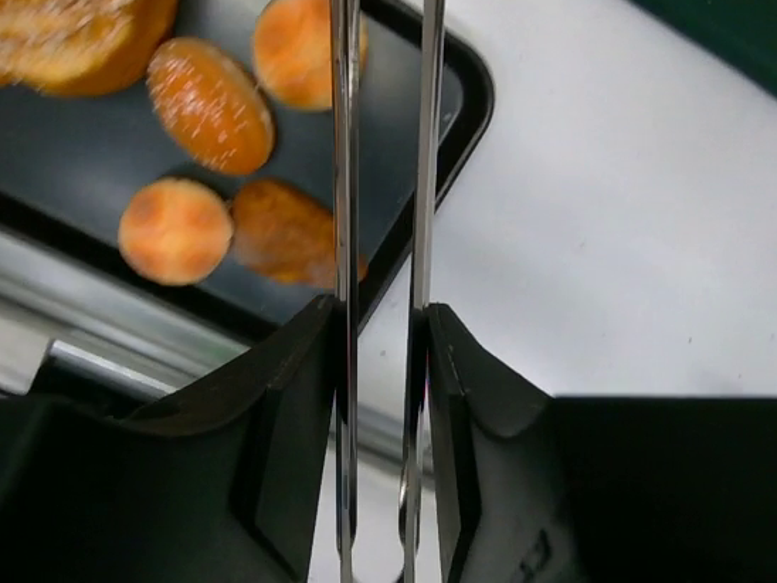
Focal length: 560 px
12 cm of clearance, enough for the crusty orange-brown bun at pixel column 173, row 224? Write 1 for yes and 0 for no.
1
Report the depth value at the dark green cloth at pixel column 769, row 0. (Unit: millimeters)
352 mm
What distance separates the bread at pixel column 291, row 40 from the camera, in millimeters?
305 mm
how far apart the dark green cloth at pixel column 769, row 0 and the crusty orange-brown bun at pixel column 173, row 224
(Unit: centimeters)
39.8 cm
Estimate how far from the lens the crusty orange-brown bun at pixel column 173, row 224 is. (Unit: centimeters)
33.1 cm
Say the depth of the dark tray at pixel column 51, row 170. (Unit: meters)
0.348 m
